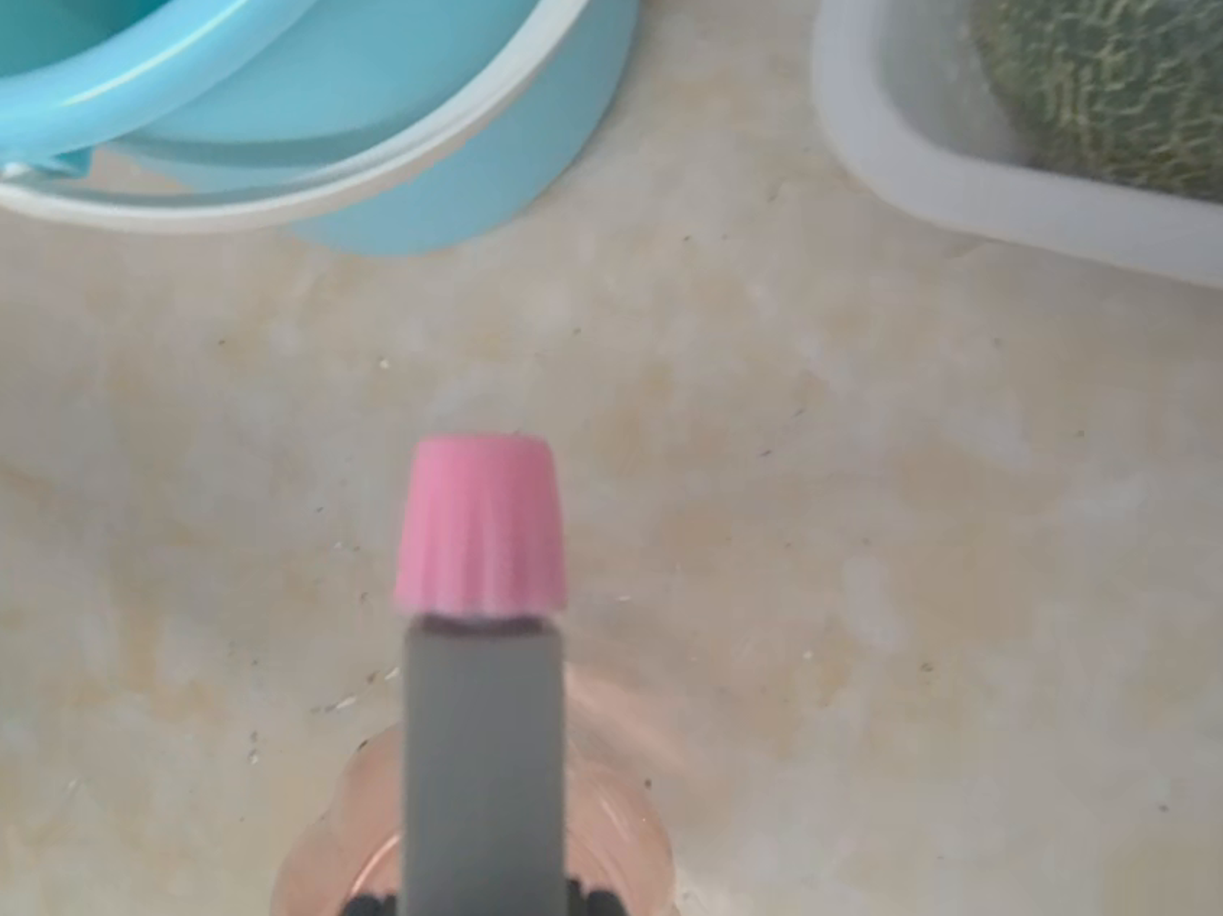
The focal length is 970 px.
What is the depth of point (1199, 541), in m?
0.251
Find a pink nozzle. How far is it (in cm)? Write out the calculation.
Pixel: (486, 474)
Opposite edges: (404, 528), (561, 528)
Size in the image = 561 - 404 = 157 px
Actual size ≈ 1.3 cm
Depth = focal length × actual size / size in the image = 970 × 1.3 / 157 = 8.0 cm
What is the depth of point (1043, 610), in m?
0.262
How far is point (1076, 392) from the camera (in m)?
0.268
